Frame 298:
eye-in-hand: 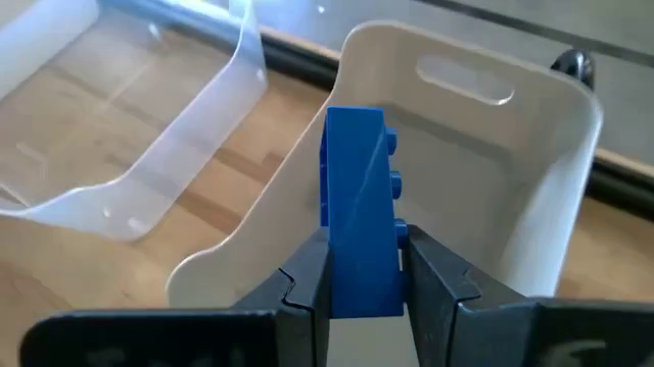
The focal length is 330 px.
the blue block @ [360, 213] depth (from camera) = 10 cm
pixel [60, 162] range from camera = 27 cm
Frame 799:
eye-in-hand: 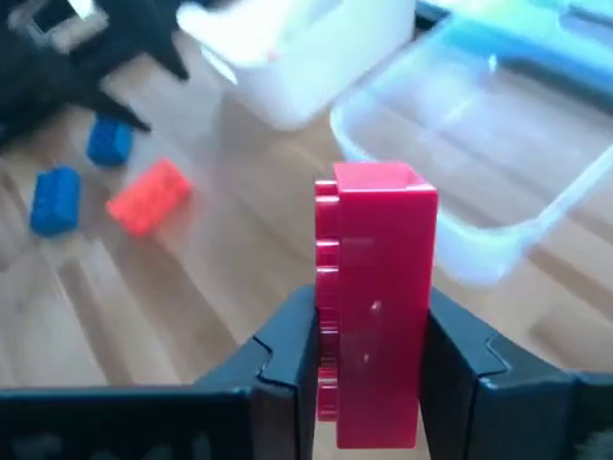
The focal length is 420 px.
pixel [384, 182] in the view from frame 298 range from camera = 10 cm
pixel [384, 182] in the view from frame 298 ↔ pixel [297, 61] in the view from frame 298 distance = 21 cm
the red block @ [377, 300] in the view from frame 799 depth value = 9 cm
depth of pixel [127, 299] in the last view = 33 cm
